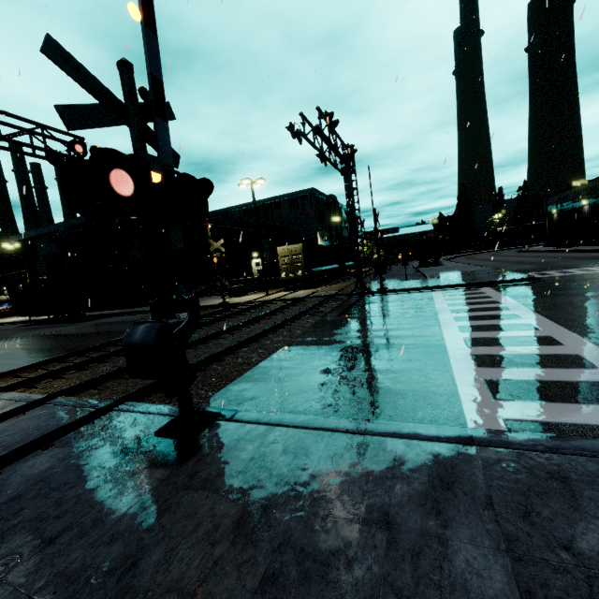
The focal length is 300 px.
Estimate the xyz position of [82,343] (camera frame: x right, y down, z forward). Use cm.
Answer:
(-1095, 220, 1513)

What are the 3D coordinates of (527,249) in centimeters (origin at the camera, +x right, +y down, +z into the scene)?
(3776, -830, 4962)

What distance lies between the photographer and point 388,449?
134 inches

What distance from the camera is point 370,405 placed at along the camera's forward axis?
197 inches

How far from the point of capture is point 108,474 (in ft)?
11.9

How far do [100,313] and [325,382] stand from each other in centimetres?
3211

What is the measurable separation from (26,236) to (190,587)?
49.3 m

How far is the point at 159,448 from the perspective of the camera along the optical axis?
13.3 feet

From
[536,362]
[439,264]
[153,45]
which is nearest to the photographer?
[153,45]

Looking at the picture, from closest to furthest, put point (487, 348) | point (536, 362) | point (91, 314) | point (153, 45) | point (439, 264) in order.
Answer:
point (153, 45) < point (536, 362) < point (487, 348) < point (91, 314) < point (439, 264)

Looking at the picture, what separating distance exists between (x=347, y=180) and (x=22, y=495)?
2006 cm

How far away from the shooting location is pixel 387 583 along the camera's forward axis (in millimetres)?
2025

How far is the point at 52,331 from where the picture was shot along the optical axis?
21781 millimetres

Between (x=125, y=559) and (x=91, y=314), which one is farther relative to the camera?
(x=91, y=314)

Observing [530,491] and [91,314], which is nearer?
[530,491]

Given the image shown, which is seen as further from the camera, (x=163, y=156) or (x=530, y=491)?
(x=163, y=156)

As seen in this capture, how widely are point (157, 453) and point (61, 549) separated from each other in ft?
4.38

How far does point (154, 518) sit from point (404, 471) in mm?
2473

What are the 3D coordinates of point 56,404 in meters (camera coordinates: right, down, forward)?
(-5.01, 2.17, 6.17)

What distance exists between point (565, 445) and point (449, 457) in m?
1.17

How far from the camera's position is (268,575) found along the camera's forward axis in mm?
2184

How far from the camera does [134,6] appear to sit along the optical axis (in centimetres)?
417

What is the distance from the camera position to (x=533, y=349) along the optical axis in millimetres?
6555
